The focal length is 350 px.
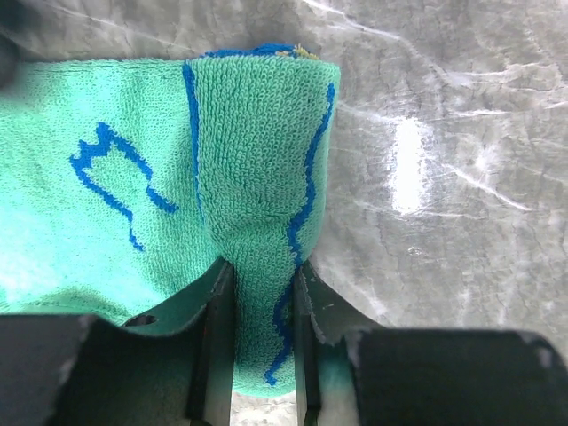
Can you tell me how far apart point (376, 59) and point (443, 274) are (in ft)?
0.32

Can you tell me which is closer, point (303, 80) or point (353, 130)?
point (303, 80)

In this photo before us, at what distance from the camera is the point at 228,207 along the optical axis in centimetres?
12.3

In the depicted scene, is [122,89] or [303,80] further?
[122,89]

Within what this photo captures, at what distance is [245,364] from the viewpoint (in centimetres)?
13.5

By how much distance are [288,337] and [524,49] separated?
0.14 meters

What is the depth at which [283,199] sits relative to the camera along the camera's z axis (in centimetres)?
12.3

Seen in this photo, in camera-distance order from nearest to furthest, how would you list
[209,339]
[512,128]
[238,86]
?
[209,339] → [238,86] → [512,128]

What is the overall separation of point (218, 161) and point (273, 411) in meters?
0.15

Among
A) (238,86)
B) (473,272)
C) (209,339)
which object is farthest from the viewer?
(473,272)

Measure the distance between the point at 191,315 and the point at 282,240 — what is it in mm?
54

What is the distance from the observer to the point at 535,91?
0.13m

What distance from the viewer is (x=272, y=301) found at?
0.13m

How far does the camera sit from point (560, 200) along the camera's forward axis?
0.463 ft

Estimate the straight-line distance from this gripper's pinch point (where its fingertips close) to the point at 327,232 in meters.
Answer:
0.03

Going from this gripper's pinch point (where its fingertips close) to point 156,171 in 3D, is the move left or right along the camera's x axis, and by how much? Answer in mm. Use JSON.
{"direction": "left", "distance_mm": 47}

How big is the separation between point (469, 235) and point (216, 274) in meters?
0.11

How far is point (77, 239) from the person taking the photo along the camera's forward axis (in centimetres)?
16.4

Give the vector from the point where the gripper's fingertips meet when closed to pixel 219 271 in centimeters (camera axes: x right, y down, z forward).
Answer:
(-1.5, 0.1, -3.6)

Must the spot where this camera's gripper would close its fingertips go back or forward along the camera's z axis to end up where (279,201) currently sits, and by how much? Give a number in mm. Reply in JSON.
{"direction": "back", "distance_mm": 27}

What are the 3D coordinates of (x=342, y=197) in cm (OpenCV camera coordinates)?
(2.6, -0.8, 15.0)

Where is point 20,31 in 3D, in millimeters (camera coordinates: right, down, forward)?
(-106, -74, 139)

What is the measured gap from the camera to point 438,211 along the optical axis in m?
0.15

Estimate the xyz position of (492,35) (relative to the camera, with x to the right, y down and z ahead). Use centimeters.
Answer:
(7.5, -6.5, 12.3)

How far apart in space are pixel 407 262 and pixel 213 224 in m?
0.09

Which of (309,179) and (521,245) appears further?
(521,245)

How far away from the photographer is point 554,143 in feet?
0.44
